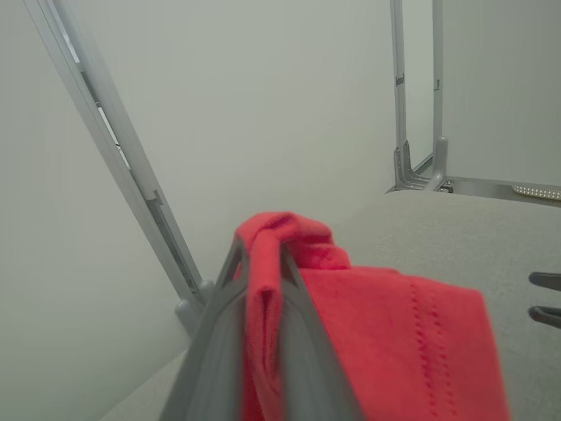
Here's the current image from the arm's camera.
Relative to the camera, is the spot at <324, 145> farther off than the spot at <134, 296>?
=> Yes
Distance from camera to the spot at <336, 17> minus distance to the spot at <106, 317>: what is it?
=> 27.0 centimetres
need distance the spot at <93, 231> to the spot at <336, 17>
=> 82.8 centimetres
Need the closer of the spot at <93, 231> and the spot at <425, 152> to the camera.
=> The spot at <93, 231>
Guess how far the spot at <388, 51> is from the lens.
=> 101.2 centimetres
